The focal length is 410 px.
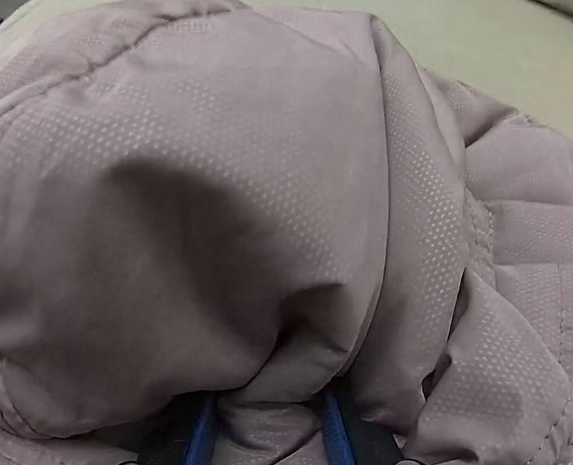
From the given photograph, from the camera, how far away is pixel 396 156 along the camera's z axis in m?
0.10

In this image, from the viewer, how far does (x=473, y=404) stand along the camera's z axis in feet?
0.27

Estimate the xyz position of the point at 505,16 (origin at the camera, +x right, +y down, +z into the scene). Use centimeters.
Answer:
(29.2, -30.0, 44.3)

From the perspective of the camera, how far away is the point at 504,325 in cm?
8.8

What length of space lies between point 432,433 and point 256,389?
0.04 metres

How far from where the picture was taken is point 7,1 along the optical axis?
5.573 feet

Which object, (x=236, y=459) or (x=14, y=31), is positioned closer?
(x=236, y=459)

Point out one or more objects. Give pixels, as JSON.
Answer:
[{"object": "hood", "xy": [159, 210]}]

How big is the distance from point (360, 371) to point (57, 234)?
74 millimetres

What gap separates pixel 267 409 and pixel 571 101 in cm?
38.7

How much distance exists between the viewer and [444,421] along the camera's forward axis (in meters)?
0.08

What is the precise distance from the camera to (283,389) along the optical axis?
0.09 m

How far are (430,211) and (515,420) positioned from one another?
2.07 inches

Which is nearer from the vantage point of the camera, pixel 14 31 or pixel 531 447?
pixel 531 447

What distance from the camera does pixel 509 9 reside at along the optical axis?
0.46 metres

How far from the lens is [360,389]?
9.3 centimetres

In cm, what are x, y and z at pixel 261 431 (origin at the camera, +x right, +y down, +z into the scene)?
(-0.6, 4.9, 9.4)

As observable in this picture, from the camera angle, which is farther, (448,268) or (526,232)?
(526,232)
